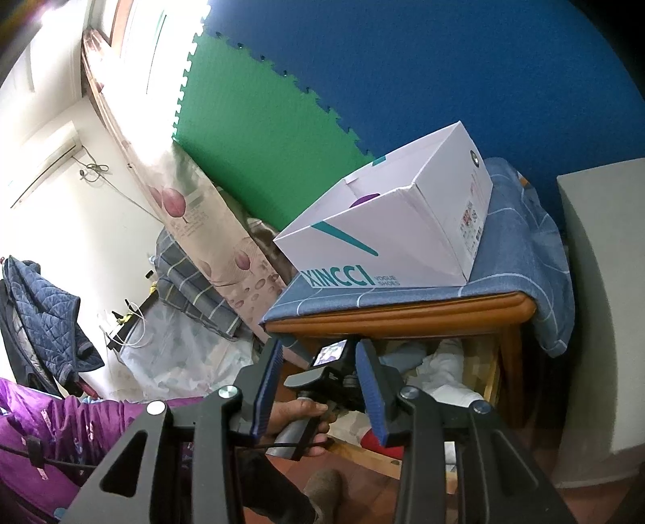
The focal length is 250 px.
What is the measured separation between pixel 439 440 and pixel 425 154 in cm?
40.1

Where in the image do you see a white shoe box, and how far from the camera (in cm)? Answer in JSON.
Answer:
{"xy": [387, 226], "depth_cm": 22.1}

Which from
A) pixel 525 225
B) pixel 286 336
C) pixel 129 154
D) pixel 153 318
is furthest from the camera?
pixel 153 318

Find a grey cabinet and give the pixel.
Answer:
[597, 282]

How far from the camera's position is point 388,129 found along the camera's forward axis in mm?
483

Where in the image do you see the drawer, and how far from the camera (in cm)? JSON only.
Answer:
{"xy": [480, 371], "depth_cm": 32.2}

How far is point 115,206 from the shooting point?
1295 mm

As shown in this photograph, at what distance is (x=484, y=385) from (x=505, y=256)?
229mm

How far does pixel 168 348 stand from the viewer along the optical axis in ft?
3.68

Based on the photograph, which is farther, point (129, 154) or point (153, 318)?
point (153, 318)

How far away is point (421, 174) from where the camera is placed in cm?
18.0

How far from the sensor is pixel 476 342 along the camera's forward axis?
36.7cm

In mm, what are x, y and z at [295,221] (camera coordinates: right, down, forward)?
(-43, -104, 441)

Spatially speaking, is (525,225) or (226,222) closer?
(525,225)

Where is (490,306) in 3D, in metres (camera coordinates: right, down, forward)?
(0.151, 0.024, 0.181)

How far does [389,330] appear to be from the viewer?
0.28m

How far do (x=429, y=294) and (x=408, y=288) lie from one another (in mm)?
34

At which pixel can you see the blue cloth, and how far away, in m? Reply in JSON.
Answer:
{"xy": [516, 258], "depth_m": 0.182}

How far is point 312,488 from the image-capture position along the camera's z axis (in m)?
0.52

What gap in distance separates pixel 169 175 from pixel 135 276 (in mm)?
944

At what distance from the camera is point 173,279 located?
3.627 feet
